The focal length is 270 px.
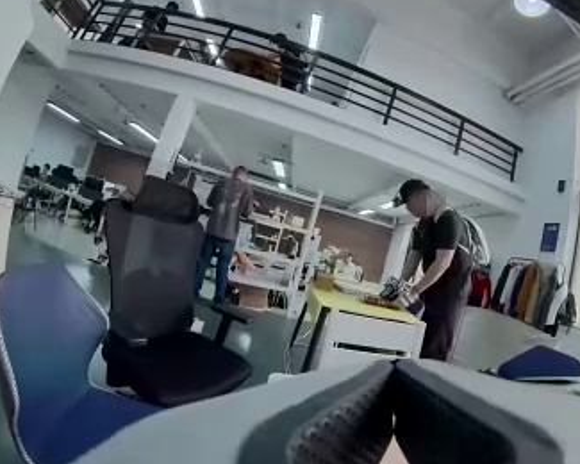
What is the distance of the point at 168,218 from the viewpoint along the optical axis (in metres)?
1.325

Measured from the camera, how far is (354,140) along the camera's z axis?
3.400 metres

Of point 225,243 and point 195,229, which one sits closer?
point 195,229

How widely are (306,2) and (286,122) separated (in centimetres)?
330.0

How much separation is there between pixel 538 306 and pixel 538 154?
2656 millimetres

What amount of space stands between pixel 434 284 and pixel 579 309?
2783 millimetres

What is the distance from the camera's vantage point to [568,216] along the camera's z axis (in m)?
2.322

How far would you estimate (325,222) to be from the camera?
7328mm

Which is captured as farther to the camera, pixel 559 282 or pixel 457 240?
pixel 559 282

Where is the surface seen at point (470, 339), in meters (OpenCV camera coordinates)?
(2.259, 1.485, 2.850)

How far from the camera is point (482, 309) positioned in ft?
9.315

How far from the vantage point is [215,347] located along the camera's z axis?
132.7 cm

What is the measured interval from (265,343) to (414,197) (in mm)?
2064

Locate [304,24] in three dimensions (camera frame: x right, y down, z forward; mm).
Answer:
(-10, -4417, 5110)

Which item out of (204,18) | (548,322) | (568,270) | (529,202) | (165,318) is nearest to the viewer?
(165,318)

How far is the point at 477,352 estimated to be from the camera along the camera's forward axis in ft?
8.701

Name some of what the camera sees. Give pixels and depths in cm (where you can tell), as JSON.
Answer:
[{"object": "black office chair", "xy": [156, 297], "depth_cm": 126.0}, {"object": "blue chair", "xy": [49, 359]}]

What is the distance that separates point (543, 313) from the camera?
84.29 inches
